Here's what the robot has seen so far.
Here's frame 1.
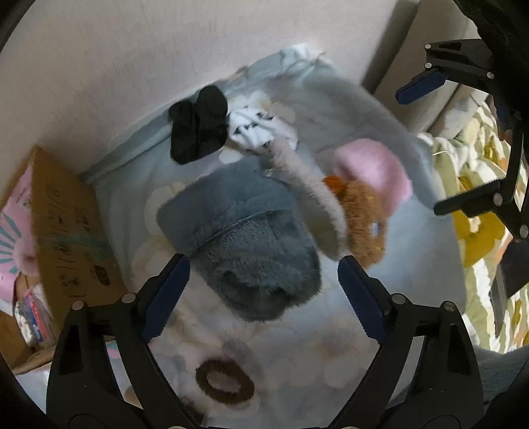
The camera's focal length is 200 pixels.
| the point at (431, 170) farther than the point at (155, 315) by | 4.9 in |
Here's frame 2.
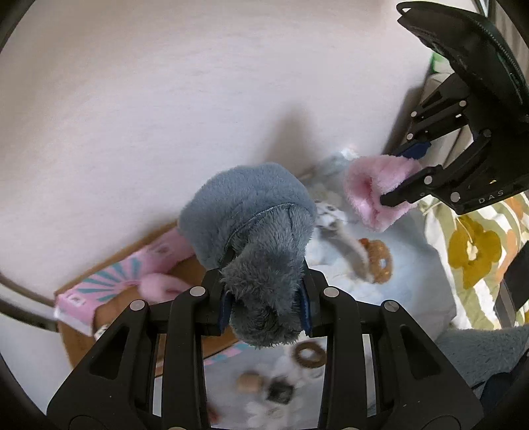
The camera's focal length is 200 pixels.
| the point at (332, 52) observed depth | 7.6 in |
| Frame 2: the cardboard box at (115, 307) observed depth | 11.5 in |
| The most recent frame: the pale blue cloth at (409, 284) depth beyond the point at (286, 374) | 2.3 in |
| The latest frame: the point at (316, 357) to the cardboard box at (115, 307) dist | 15.1 in |
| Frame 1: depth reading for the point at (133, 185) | 8.1 in |
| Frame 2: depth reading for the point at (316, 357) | 10.6 in |
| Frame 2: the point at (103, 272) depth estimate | 9.1 in |
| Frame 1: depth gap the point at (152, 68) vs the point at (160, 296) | 2.4 in |
